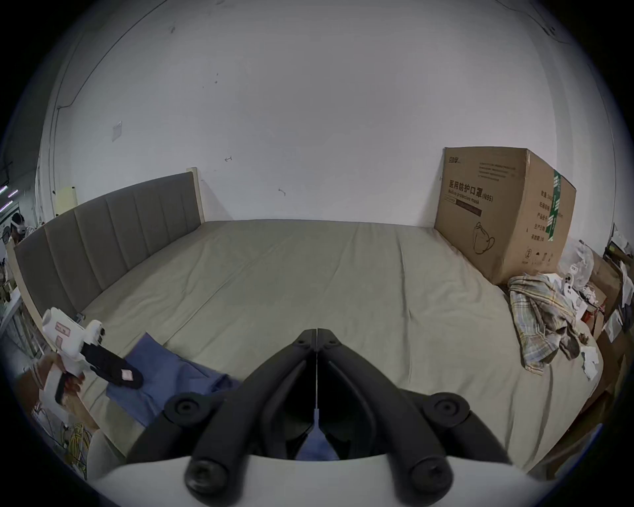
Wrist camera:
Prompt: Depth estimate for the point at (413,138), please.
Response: I'd say 802 mm.

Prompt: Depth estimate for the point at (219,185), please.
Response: I'd say 1021 mm.

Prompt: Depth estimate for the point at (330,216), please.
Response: I'd say 1056 mm.

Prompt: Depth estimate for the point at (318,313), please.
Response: I'd say 413 mm.

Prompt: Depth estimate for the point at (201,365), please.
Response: I'd say 268 mm.

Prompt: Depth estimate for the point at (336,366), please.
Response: I'd say 72 mm.

